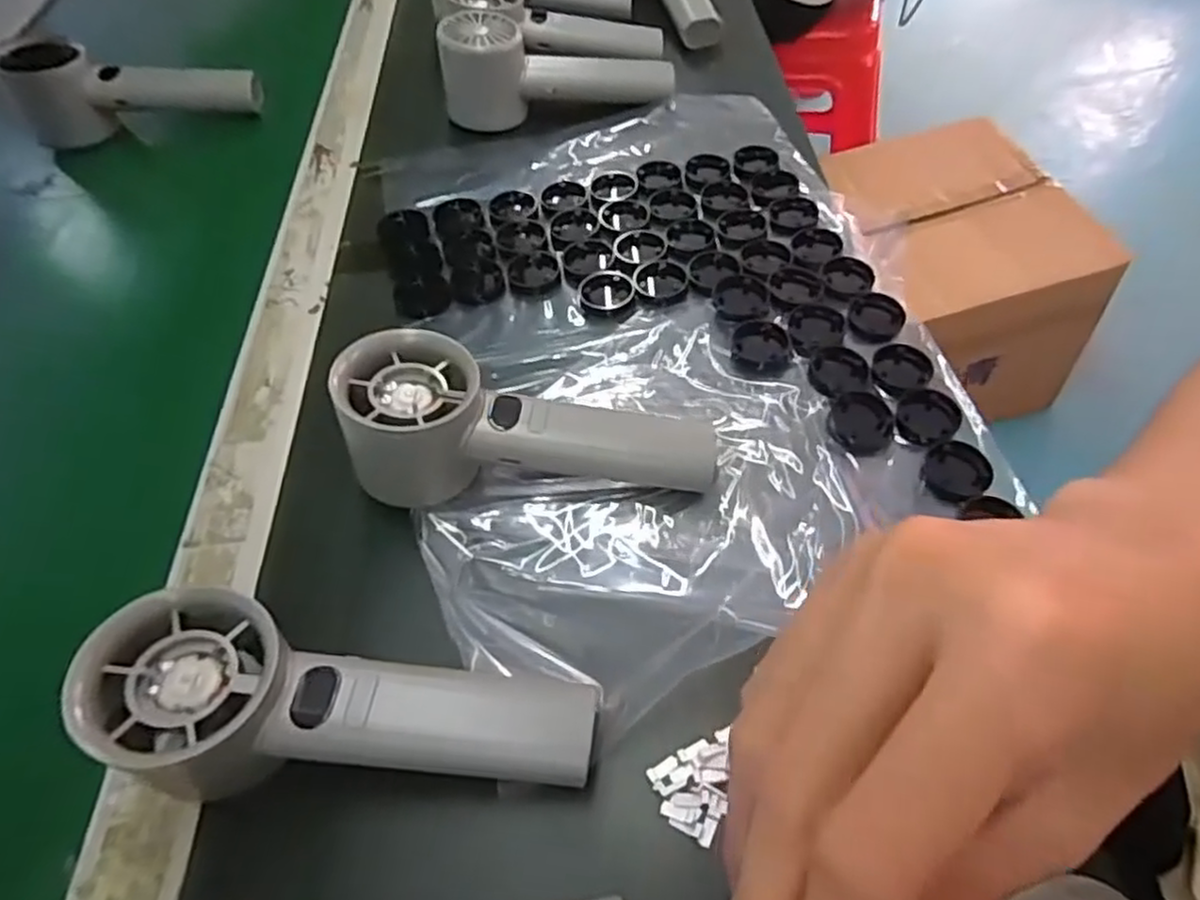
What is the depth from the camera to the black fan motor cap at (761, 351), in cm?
37.4
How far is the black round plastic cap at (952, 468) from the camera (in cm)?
33.2
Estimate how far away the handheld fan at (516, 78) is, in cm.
50.4
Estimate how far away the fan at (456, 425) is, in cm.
32.0
